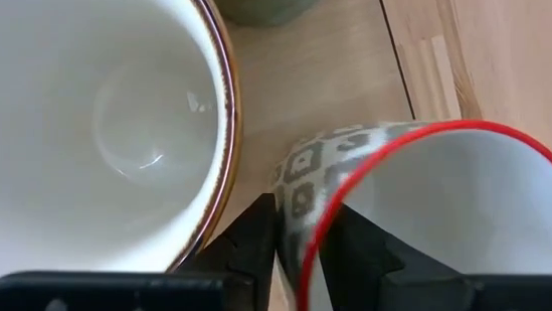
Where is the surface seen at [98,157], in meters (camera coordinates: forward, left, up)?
(0.170, 0.095, -0.001)

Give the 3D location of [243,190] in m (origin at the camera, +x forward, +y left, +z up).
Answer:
(0.233, 0.023, -0.025)

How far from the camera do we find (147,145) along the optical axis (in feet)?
0.579

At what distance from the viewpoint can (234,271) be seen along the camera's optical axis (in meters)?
0.059

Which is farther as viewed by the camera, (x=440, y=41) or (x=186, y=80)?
(x=440, y=41)

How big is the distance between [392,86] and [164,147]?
0.162 m

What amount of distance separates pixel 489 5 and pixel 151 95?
0.242m

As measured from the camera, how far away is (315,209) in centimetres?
8.6

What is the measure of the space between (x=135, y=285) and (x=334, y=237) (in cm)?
5.7

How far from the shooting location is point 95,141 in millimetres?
170

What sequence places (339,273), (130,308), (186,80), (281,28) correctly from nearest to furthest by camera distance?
1. (130,308)
2. (339,273)
3. (186,80)
4. (281,28)

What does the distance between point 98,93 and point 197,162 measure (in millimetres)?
63

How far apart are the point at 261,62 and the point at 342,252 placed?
0.174 metres

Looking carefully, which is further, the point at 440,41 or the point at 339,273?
the point at 440,41

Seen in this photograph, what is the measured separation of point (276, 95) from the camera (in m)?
0.229

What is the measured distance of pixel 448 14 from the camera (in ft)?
0.765

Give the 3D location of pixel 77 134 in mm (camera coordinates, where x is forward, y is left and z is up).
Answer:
(164, 102, 11)

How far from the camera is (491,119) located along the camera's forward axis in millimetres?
244

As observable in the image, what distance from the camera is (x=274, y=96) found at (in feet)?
0.750

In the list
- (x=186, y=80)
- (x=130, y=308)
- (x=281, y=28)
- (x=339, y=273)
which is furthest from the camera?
(x=281, y=28)

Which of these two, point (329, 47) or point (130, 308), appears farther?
point (329, 47)

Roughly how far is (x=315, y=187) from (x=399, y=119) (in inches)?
6.64

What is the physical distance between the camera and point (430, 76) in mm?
236
